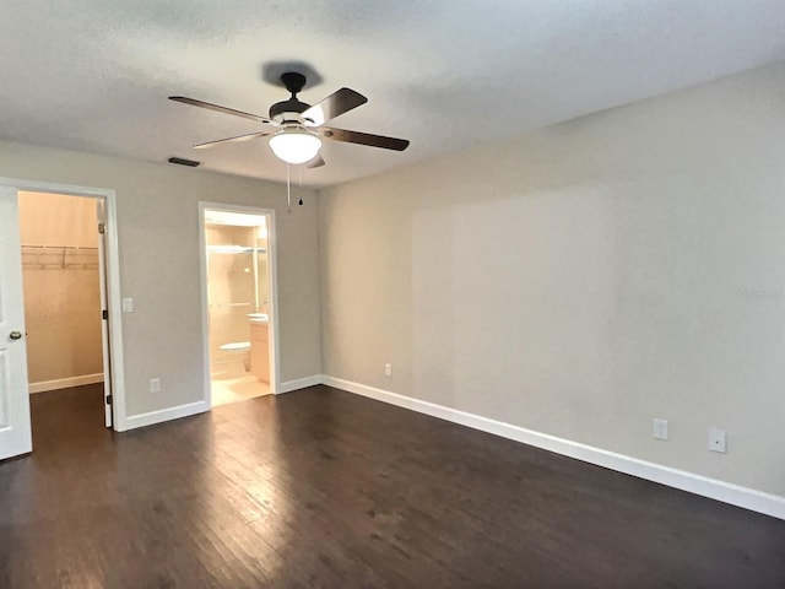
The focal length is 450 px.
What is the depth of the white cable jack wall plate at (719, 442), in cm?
258.8
